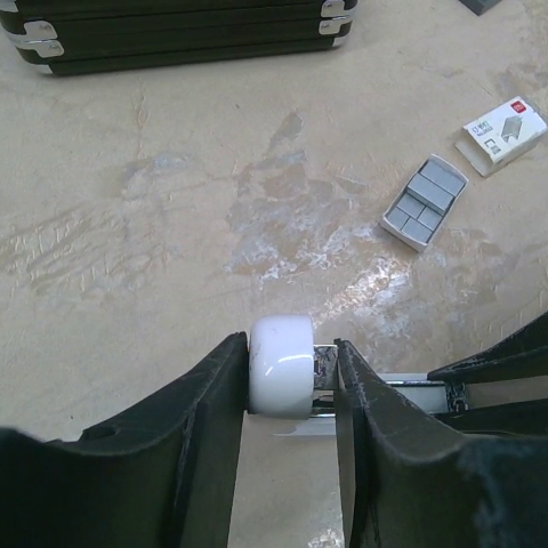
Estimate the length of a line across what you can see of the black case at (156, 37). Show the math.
Actual size ≈ 19.9 cm
Opposite edges: (9, 37), (346, 37)
Size in the image = 346 - 9 = 337 px
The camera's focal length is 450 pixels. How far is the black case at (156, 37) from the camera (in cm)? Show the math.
Depth = focal length × actual size / size in the image = 450 × 19.9 / 337 = 26.6 cm
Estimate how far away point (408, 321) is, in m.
0.248
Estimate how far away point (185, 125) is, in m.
0.273
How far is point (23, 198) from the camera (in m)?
0.244
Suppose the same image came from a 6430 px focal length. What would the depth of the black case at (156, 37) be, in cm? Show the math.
Depth = focal length × actual size / size in the image = 6430 × 19.9 / 337 = 379.7 cm
